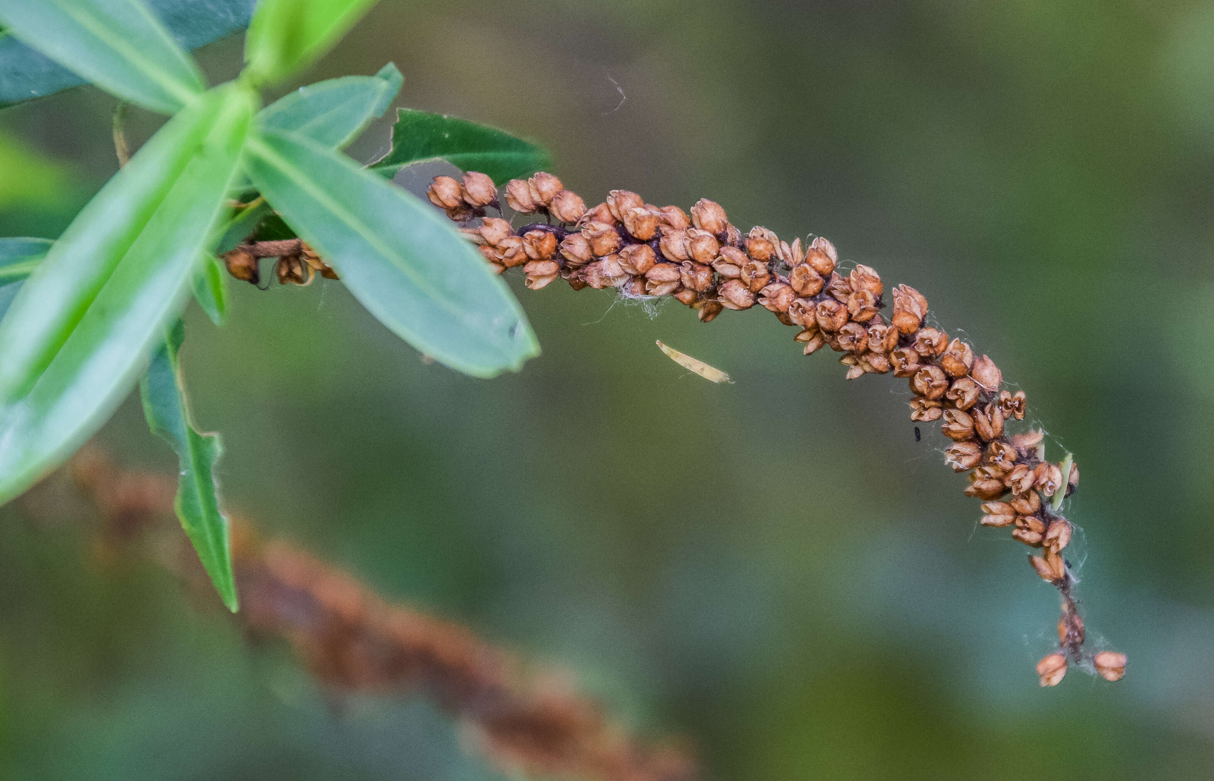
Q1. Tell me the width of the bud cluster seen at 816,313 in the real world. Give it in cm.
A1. 1.1 centimeters

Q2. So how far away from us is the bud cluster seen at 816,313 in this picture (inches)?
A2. 4.2 inches

